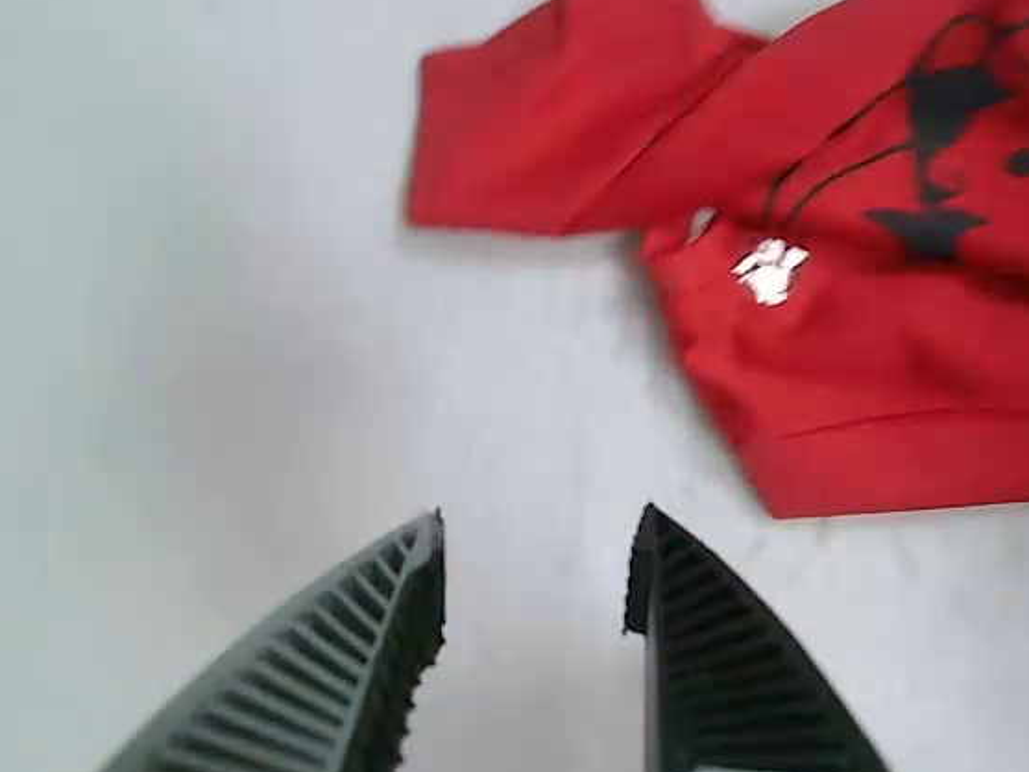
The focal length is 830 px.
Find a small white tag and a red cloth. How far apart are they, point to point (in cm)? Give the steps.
Small white tag: at (763, 272), depth ≈ 27.2 cm
Red cloth: at (895, 139), depth ≈ 25.9 cm
Offset across the image ≈ 5.3 cm
Depth offset = 27.2 - 25.9 = 1.3 cm
Straight-line distance = sqrt(offset across the image^2 + depth offset^2) = sqrt(5.3^2 + 1.3^2) = 5.5 cm
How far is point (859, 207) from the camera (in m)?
0.26
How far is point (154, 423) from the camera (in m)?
0.34
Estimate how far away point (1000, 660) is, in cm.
24.4
